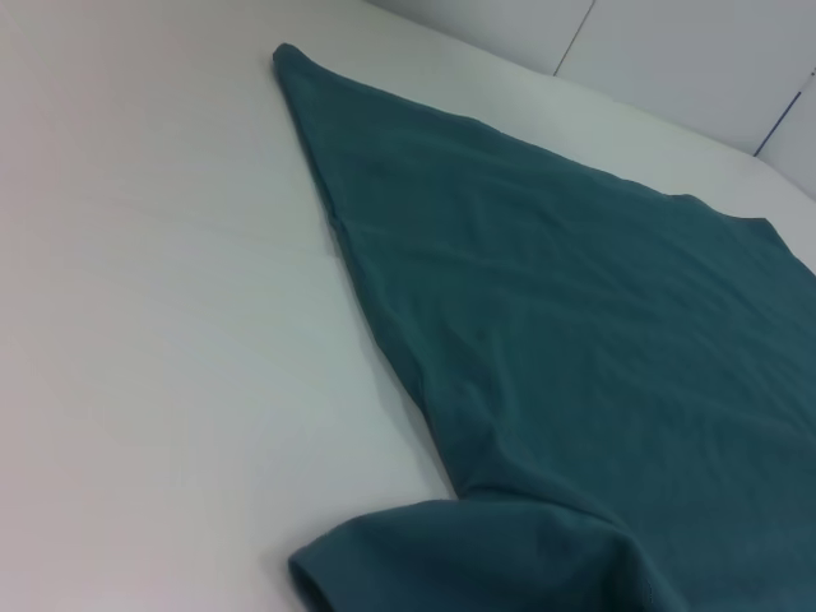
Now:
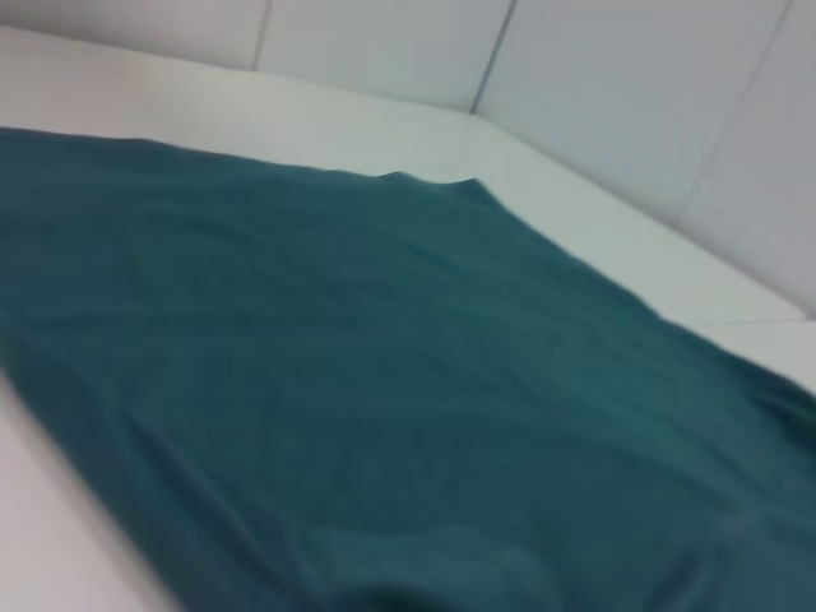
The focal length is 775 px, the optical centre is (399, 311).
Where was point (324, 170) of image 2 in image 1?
[621, 178]
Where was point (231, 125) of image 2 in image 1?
[539, 122]
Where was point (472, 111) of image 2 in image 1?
[755, 155]
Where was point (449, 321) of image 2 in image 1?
[744, 344]
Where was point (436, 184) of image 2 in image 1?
[726, 215]
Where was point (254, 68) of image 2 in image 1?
[556, 74]
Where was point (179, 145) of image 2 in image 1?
[499, 131]
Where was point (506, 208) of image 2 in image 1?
[794, 254]
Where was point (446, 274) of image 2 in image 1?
[739, 301]
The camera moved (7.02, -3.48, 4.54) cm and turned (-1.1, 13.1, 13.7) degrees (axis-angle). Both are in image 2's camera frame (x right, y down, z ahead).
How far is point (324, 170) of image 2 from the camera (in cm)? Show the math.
In image 1: (621, 178)
Lens distortion: small
Corrected for the turn = (621, 178) rotated by (1.1, -13.1, -13.7) degrees = (402, 141)
Parallax in x = 402 - 324 = 78 px
Pixels from centre = 402 - 399 = 3 px
Depth = (focal length * move right - pixels from centre * move ahead) / parallax = (775 * 7.02 - 3 * 4.54) / 78 = (5440.5 - 13.62) / 78 = 5426.88 / 78 = 69.6 cm
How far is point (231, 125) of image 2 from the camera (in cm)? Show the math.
In image 1: (539, 122)
Lens distortion: small
Corrected for the turn = (539, 122) rotated by (1.1, -13.1, -13.7) degrees = (312, 101)
Parallax in x = 312 - 231 = 81 px
Pixels from centre = 312 - 399 = -87 px
Depth = (focal length * move right - pixels from centre * move ahead) / parallax = (775 * 7.02 - (-87) * 4.54) / 81 = (5440.5 - (-394.98)) / 81 = 5835.48 / 81 = 72.0 cm
